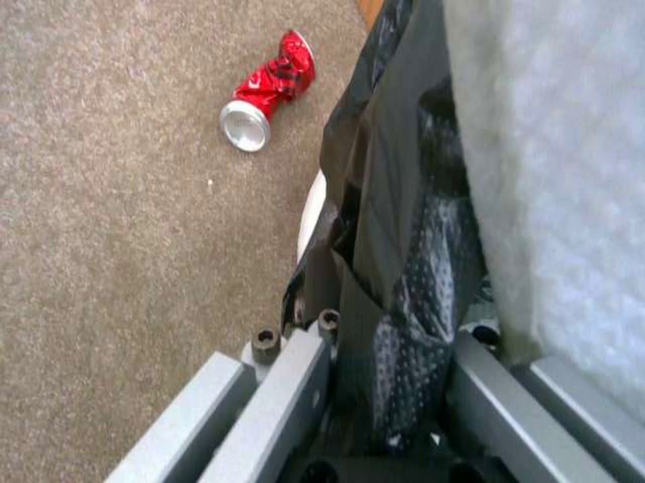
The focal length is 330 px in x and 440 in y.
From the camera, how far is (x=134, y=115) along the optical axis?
0.35 m

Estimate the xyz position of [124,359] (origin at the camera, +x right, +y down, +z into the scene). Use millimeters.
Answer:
(-180, 82, 296)

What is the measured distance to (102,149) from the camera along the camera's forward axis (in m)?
0.33

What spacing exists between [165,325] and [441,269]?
0.30 m

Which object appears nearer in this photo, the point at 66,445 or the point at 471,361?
the point at 471,361

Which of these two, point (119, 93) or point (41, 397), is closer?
point (41, 397)

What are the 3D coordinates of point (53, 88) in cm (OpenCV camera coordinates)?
(-27.7, -11.8, 33.5)

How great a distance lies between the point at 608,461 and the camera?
65 mm

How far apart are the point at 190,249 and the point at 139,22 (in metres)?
0.22

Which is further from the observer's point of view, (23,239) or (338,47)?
(338,47)

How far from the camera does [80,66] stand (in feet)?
1.14

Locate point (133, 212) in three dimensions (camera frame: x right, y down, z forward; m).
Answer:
(-0.190, -0.020, 0.328)

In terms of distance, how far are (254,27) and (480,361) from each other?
43.0 cm

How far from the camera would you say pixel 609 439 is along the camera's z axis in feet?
0.22

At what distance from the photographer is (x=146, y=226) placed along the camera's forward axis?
1.078ft

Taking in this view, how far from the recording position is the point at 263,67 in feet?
1.19

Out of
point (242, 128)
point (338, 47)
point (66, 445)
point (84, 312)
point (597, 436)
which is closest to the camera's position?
point (597, 436)

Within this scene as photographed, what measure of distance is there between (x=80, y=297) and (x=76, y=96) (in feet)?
0.53

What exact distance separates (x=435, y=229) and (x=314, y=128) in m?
0.35

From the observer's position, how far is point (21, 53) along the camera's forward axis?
0.34 m

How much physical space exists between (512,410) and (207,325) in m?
0.30

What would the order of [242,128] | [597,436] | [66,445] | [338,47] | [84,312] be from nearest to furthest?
[597,436] → [66,445] → [84,312] → [242,128] → [338,47]

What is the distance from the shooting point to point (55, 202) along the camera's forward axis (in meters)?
0.31
